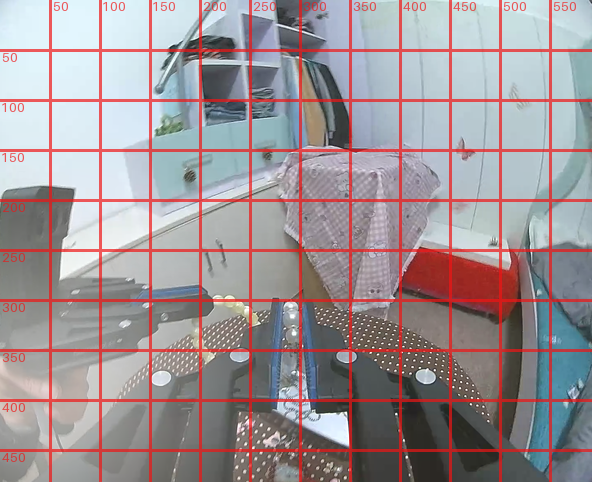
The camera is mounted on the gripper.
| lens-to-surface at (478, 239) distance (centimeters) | 121.3 |
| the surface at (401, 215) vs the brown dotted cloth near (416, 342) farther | surface at (401, 215) |
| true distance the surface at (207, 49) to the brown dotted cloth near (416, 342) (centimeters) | 120.1 |
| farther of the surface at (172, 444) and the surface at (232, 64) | surface at (232, 64) |
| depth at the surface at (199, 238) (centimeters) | 87.6 |
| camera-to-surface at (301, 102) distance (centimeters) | 115.4 |
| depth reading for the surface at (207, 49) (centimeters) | 80.3 |
